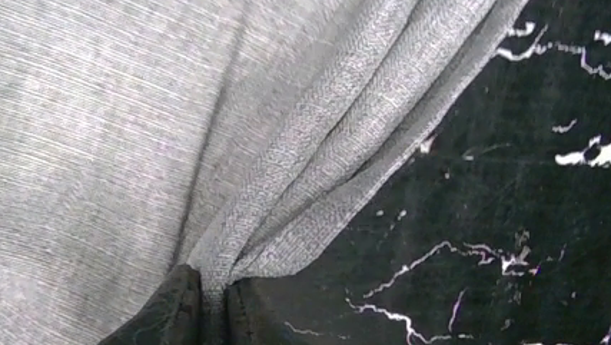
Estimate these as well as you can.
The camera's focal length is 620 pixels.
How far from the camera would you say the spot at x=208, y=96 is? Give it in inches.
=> Close to 7.1 inches.
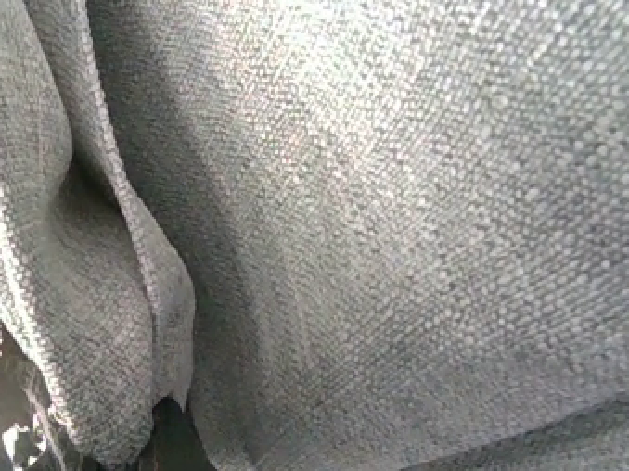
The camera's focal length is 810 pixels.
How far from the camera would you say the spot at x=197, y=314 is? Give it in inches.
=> Close to 5.8 inches.
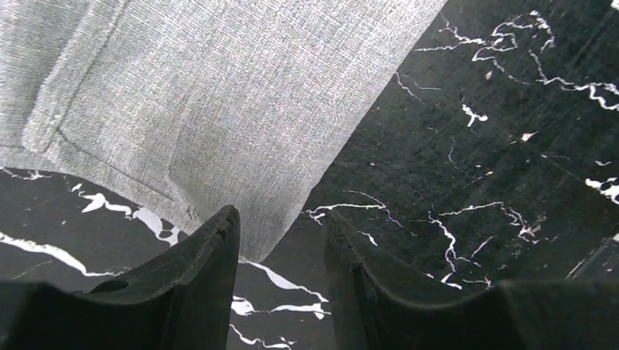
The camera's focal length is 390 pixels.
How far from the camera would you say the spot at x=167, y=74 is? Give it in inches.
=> Close to 6.0 inches.
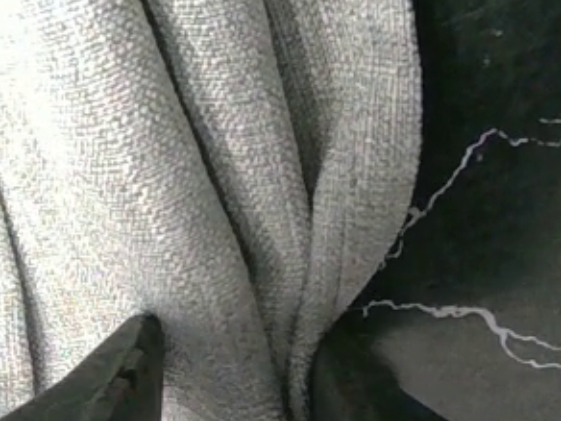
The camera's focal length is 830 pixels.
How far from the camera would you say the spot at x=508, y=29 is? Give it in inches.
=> Close to 4.6 inches.
